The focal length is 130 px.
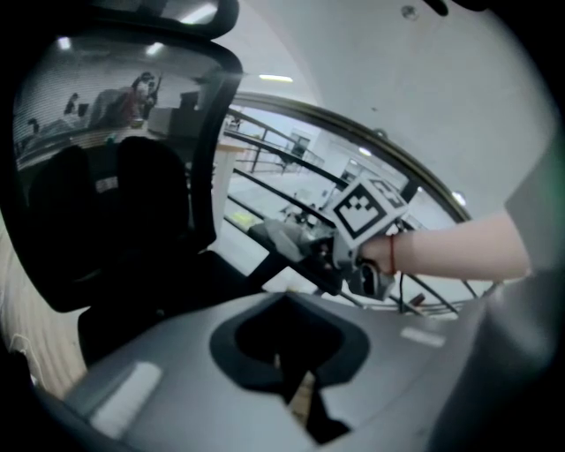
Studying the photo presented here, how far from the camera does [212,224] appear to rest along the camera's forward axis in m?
0.342

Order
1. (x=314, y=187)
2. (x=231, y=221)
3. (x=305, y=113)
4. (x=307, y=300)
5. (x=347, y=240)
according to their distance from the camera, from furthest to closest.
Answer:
(x=314, y=187) → (x=231, y=221) → (x=305, y=113) → (x=347, y=240) → (x=307, y=300)

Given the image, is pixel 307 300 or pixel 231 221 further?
pixel 231 221

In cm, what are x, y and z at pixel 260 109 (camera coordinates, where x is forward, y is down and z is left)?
(50.0, -55.1, 10.6)

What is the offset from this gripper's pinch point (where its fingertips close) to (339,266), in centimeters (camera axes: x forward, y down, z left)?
(6.1, 0.2, -6.9)

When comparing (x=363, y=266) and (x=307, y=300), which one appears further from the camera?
(x=363, y=266)

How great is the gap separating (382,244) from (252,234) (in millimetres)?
244

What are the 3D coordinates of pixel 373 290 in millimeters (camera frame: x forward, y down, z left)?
(156, 90, -128)

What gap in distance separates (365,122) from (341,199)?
15.615 feet

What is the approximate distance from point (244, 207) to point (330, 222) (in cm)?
49.1

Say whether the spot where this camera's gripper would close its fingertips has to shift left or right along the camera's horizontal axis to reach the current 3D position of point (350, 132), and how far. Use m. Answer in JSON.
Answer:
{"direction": "right", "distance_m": 0.238}

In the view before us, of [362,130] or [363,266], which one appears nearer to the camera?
[363,266]

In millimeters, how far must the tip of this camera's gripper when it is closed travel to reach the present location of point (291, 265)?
162

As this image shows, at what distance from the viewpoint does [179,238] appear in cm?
27.6

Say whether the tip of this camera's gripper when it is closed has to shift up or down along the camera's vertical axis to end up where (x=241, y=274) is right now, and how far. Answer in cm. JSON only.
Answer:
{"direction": "down", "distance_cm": 9.9}

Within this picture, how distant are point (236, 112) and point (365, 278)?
68.87 inches

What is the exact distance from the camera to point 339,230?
16.8 centimetres

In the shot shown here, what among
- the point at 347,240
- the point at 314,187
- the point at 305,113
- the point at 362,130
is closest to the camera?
the point at 347,240

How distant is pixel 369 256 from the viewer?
0.163 meters

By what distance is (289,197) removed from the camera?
2.054 feet

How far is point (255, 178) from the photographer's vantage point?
66.6 centimetres

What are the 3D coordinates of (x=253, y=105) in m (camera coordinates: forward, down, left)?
(0.501, -0.582, 0.142)

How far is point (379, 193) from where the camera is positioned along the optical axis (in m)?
0.129

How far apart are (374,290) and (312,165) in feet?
1.665

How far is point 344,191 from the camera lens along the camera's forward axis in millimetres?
156

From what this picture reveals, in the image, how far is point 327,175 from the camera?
51.7cm

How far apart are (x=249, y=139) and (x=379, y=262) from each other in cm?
71.1
